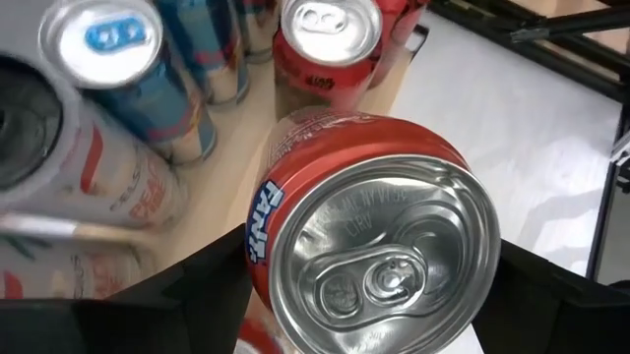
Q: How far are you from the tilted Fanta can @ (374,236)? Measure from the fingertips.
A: Looks like 0.040 metres.
